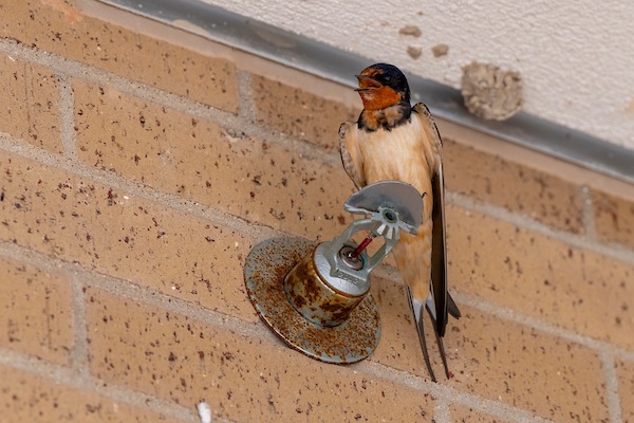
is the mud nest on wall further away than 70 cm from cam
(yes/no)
yes
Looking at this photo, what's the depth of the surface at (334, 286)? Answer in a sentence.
From the viewpoint of this photo, the surface at (334, 286) is 77.8 cm away.
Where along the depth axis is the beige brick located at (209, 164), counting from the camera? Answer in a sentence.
Along the camera's viewing axis, the beige brick located at (209, 164) is 83.4 cm out.
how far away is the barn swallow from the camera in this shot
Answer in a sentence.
The barn swallow is at a depth of 88.7 cm.
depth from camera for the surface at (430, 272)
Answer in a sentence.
In this image, the depth of the surface at (430, 272) is roughly 86.5 cm.
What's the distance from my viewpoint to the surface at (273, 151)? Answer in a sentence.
Along the camera's viewing axis, the surface at (273, 151) is 86.0 cm out.
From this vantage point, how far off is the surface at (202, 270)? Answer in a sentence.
From the viewpoint of this photo, the surface at (202, 270) is 79.4 cm away.
